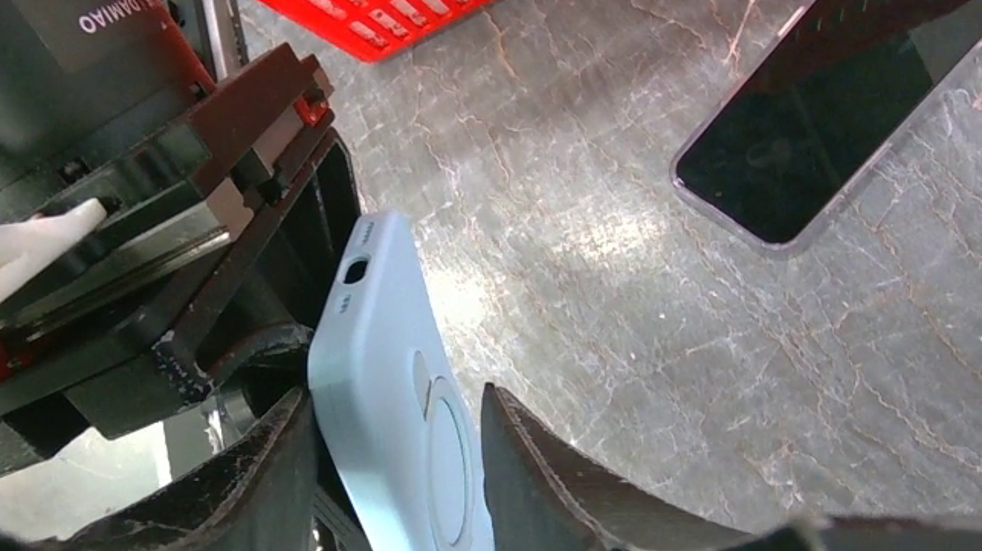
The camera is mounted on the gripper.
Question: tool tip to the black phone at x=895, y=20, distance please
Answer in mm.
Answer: roughly 327mm

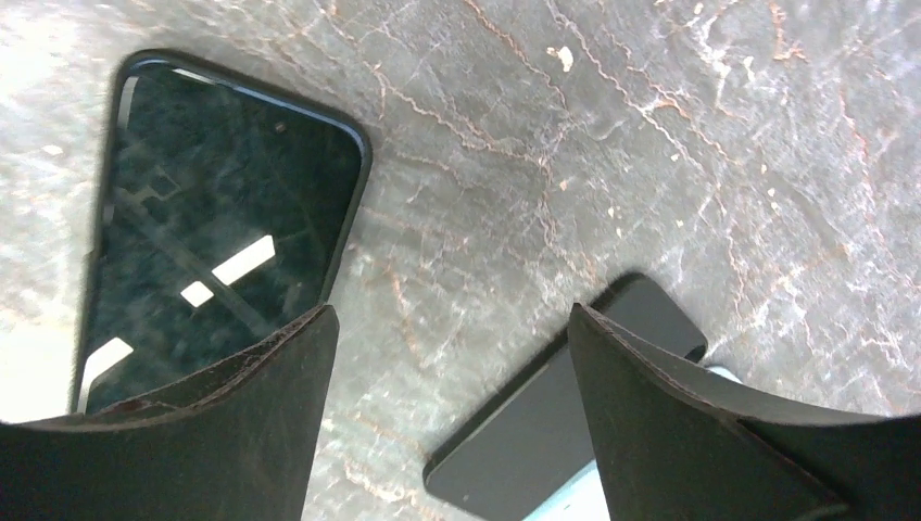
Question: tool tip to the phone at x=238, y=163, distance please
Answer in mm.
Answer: roughly 84mm

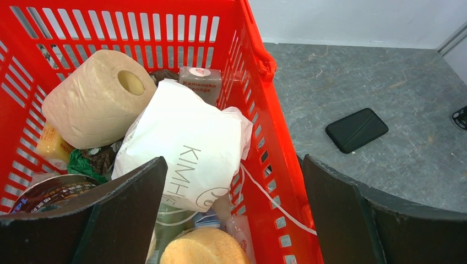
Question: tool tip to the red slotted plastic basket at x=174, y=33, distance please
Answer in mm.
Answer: roughly 264mm

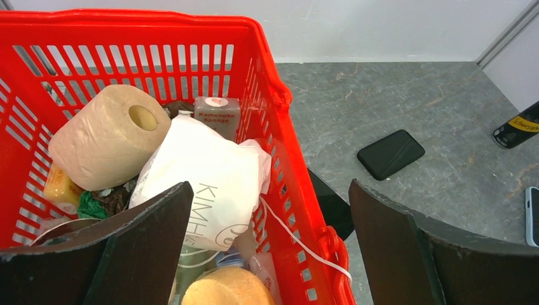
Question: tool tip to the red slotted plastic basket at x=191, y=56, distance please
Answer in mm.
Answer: roughly 303mm

